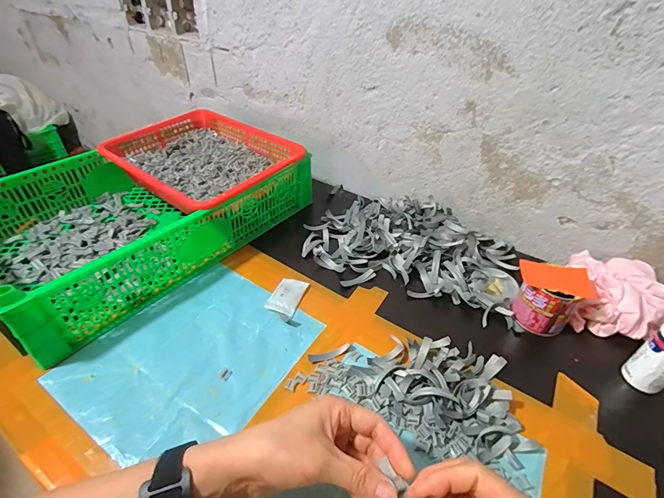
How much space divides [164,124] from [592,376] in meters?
0.805

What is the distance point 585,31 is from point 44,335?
0.699 m

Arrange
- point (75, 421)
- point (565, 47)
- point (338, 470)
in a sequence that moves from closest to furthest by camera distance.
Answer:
point (338, 470) → point (75, 421) → point (565, 47)

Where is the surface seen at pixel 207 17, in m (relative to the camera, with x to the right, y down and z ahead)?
(-0.246, -0.457, 0.706)

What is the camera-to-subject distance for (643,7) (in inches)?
15.06

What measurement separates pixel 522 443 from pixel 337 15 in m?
0.628

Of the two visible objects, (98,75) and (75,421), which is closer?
(75,421)

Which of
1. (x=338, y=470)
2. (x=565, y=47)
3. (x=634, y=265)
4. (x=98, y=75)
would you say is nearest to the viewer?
(x=338, y=470)

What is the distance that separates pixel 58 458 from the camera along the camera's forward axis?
1.083 ft

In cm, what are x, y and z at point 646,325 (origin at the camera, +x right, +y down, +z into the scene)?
(38.4, 9.4, 43.6)

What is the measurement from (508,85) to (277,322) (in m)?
0.444

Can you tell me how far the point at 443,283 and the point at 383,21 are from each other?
15.70 inches

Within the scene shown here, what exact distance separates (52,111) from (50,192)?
2.897 ft

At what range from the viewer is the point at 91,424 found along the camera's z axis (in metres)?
0.354

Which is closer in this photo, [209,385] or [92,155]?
[209,385]

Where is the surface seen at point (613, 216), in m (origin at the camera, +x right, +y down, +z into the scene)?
(0.393, -0.046, 0.499)

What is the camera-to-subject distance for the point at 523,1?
43.3 centimetres

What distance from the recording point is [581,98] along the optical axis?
44.8 cm

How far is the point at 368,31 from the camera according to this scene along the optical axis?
555 mm

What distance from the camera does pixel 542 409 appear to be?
38.7 centimetres

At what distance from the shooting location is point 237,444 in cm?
26.3

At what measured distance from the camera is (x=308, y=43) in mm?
619
